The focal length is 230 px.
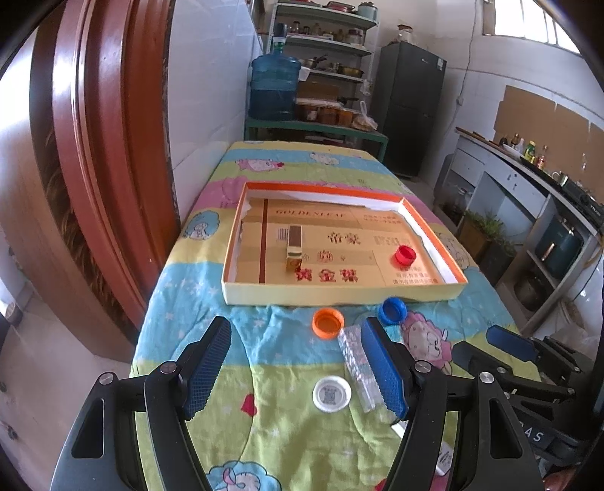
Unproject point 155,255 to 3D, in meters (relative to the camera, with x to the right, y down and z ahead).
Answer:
(-0.202, -0.006, 0.287)

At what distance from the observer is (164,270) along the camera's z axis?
0.829 ft

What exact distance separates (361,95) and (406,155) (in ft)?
2.54

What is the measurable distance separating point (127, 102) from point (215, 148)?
0.39 m

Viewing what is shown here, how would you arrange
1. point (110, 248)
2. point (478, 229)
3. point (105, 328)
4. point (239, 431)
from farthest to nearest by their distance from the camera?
point (478, 229)
point (105, 328)
point (110, 248)
point (239, 431)

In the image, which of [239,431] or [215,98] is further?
[215,98]

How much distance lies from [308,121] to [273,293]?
1.22 m

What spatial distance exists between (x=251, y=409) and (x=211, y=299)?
0.12 meters

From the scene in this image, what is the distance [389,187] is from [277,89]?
3.029 feet

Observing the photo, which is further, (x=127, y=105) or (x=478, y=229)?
(x=478, y=229)

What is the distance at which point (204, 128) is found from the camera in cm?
41.2

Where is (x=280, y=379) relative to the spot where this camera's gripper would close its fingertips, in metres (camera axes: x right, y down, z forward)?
(-0.014, 0.066, 0.046)

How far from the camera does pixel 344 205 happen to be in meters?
0.41

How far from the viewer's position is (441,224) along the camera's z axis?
0.43 meters

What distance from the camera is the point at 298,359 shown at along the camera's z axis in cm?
19.3

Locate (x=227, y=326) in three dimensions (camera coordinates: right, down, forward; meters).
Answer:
(-0.036, 0.035, 0.113)

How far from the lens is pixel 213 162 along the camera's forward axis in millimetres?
512

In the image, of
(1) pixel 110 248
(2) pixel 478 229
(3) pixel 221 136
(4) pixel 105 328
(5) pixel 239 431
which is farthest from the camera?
(2) pixel 478 229

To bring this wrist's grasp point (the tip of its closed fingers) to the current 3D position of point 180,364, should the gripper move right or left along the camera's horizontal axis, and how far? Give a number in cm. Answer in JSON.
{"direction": "left", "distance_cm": 4.5}

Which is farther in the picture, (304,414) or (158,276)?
(158,276)

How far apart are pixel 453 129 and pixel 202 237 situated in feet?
8.35

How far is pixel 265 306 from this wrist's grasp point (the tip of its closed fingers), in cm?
10.7

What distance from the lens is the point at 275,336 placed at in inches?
8.10

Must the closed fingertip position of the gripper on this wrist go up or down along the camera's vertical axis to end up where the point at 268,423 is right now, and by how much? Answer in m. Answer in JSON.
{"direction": "down", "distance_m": 0.092}

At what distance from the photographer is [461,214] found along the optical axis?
1353 mm

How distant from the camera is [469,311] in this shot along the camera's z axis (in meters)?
0.25

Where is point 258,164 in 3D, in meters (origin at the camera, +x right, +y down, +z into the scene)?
(-0.098, -0.236, 0.541)
